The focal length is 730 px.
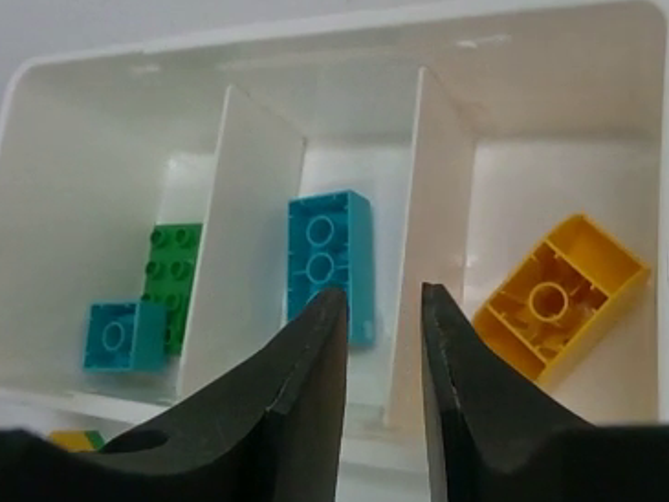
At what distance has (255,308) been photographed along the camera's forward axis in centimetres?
31.9

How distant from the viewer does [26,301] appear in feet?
1.092

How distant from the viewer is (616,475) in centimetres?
3.2

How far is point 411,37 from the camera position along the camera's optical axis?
0.788 ft

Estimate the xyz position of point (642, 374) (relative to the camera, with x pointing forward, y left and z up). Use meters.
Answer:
(0.257, -0.112, -0.045)

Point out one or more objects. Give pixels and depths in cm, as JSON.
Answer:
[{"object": "yellow brick", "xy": [561, 295], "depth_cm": 24.2}, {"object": "green brick", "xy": [175, 268], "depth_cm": 36.4}, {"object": "cyan brick", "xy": [319, 248], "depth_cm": 31.5}]

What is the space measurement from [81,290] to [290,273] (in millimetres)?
108

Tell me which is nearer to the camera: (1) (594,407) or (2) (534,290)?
(2) (534,290)

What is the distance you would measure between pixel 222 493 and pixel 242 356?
24.8 centimetres

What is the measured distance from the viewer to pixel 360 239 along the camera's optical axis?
309mm

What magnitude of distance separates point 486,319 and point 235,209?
0.377 feet

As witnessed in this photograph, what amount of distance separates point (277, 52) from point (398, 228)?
9.4 centimetres

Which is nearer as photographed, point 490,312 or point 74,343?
point 490,312

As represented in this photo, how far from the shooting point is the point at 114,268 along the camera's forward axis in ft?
1.210

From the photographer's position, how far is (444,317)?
0.399 feet

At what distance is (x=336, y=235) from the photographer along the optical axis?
1.011 feet

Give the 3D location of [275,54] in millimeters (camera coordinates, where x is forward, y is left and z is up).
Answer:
(270, 21, 73)

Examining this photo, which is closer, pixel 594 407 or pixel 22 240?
pixel 594 407
